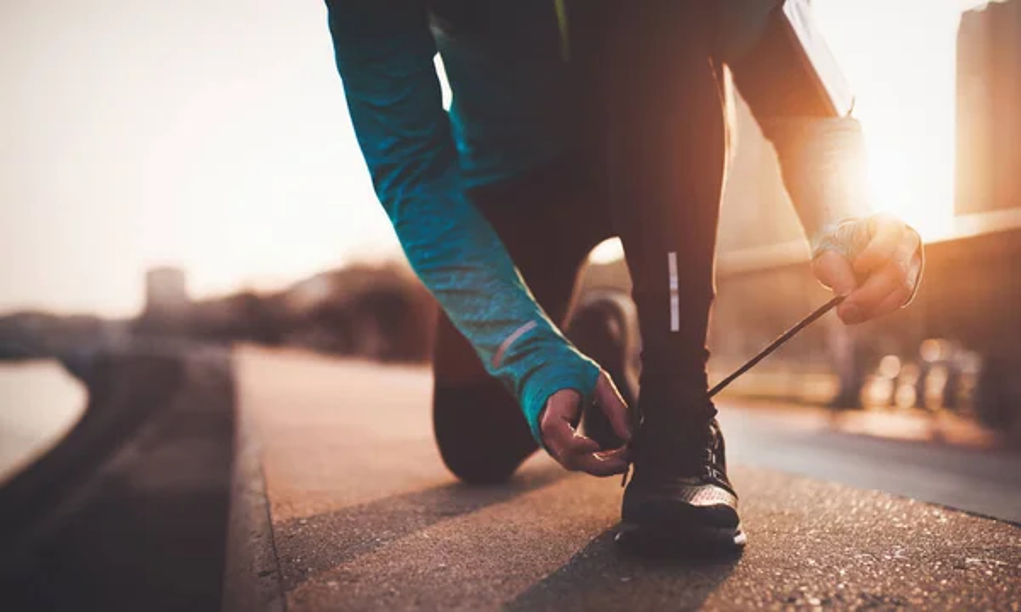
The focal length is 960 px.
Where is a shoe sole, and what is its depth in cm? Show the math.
Position in the image: (681, 539)
Opposite edges: (615, 538), (746, 541)
Span in the image = √((746 − 615)² + (541 − 538)²) = 131 px
Real span ≈ 10.8 cm
Distance from the camera = focal length × real span ÷ span in the image = 960 × 10.8 ÷ 131 = 79.1 cm
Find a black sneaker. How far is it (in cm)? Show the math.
Position in the image: (681, 492)
Opposite edges: (673, 427), (688, 549)
Span in the image = √((688 − 673)² + (549 − 427)²) = 123 px
Real span ≈ 10.5 cm
Distance from the camera = focal length × real span ÷ span in the image = 960 × 10.5 ÷ 123 = 82.0 cm
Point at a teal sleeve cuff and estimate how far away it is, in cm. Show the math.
Position in the image: (555, 381)
Opposite edges: (524, 413), (584, 356)
Span in the image = √((584 − 524)² + (413 − 356)²) = 83 px
Real span ≈ 7.1 cm
Distance from the camera = focal length × real span ÷ span in the image = 960 × 7.1 ÷ 83 = 82.1 cm
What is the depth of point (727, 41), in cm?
95.7
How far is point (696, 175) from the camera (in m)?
0.889
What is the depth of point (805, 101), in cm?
94.7
